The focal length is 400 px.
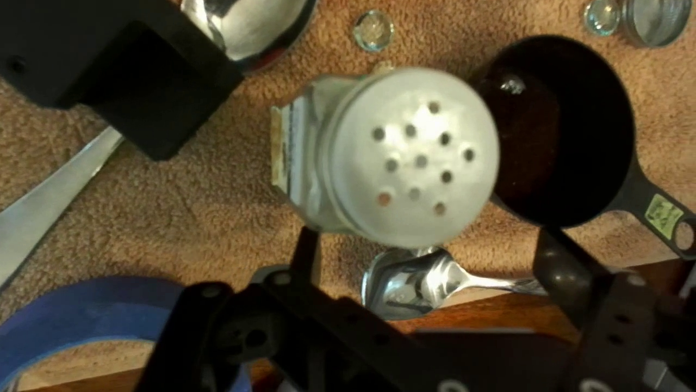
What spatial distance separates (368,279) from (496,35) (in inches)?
5.36

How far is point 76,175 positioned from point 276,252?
85 mm

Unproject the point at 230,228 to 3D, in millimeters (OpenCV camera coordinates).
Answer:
(-53, 13, 175)

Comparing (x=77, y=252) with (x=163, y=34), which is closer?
(x=163, y=34)

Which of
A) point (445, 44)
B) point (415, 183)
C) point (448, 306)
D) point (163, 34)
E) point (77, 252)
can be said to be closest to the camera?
point (415, 183)

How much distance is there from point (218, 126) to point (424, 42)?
10.4 cm

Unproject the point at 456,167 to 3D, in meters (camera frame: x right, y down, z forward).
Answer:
(0.024, -0.007, 0.090)

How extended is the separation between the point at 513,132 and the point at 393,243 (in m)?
0.145

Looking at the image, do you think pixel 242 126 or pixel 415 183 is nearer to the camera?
pixel 415 183

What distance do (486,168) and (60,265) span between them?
0.544 feet

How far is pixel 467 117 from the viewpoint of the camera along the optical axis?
8.9 centimetres

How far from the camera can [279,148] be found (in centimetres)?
15.2

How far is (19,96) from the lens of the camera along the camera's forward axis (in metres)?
0.147

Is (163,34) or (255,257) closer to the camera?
(163,34)

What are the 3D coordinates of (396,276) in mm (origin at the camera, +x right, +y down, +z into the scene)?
(21, 36, 184)

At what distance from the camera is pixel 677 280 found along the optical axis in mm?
282

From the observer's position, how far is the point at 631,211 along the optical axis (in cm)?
19.8

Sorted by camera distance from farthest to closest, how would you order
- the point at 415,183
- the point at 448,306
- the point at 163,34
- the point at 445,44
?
the point at 448,306 > the point at 445,44 > the point at 163,34 > the point at 415,183

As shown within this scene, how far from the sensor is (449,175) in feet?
0.294

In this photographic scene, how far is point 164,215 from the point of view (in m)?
0.167

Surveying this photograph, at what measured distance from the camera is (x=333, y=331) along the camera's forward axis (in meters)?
0.086

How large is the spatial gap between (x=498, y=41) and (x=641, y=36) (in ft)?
0.287

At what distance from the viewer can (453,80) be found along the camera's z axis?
87mm
